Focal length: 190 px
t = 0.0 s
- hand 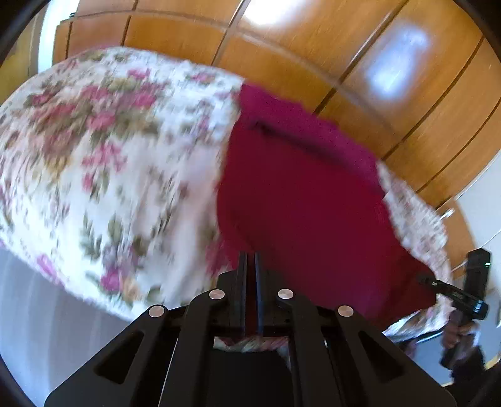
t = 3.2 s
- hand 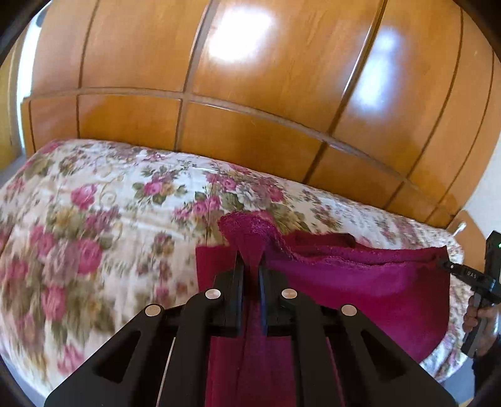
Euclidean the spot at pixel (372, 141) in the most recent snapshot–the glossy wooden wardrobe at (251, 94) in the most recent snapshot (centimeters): 38.3
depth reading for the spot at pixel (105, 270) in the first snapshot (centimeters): 13.5
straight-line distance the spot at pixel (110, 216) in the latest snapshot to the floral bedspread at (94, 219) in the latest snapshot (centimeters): 3.1
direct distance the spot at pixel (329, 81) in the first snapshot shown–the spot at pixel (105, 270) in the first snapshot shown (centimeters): 72.5
